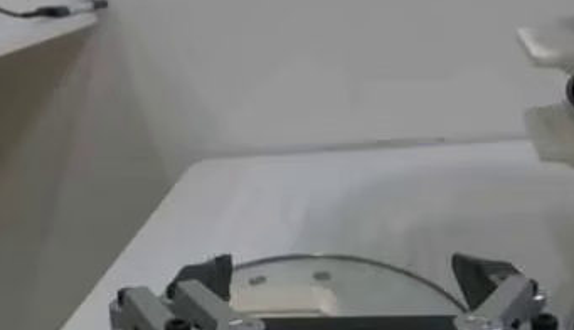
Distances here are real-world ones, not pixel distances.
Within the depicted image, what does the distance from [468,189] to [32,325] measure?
748 millimetres

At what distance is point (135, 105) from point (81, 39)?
0.362 ft

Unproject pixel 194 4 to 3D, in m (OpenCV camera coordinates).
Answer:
(-0.116, -0.203, 0.694)

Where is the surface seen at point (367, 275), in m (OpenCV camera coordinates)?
(0.066, 0.088, 0.448)

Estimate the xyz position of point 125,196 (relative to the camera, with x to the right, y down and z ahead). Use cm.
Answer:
(-23.2, 4.4, 81.4)

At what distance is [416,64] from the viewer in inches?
26.22

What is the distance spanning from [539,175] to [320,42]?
11.74 inches

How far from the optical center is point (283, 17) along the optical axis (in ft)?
2.223

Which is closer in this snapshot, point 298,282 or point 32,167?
point 298,282

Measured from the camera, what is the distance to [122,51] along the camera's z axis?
28.95 inches

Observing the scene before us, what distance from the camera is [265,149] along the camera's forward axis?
744mm

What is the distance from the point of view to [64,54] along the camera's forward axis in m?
0.751

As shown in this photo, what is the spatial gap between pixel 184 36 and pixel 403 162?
32.0cm

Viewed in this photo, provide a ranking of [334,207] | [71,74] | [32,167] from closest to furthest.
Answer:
1. [334,207]
2. [71,74]
3. [32,167]

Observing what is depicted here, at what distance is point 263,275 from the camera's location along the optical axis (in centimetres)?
46.1

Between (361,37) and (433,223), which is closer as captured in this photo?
(433,223)

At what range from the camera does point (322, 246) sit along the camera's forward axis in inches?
20.07

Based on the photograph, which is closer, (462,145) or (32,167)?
(462,145)

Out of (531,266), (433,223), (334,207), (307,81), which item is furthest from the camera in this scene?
(307,81)

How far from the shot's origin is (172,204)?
62.6 cm

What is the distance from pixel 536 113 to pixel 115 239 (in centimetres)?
65.2

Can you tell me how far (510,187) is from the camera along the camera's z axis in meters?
0.565

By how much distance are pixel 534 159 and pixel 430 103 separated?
0.141 meters
